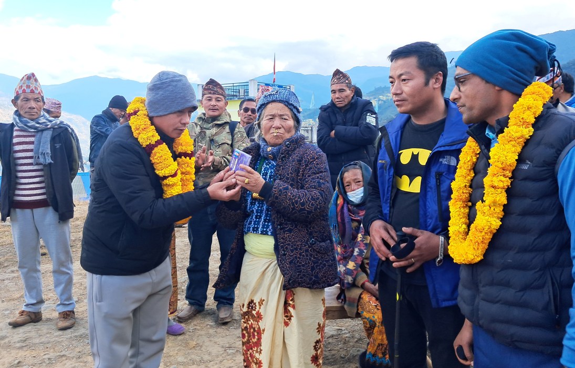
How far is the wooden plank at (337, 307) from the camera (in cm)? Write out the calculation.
Edge pixels: (337, 285), (337, 319)
Actual size ≈ 29.2 cm
Size in the image = 319 - 285 = 34 px
Focal length ≈ 410 px
Depth = focal length * actual size / size in the image = 410 * 29.2 / 34 = 352.1 cm
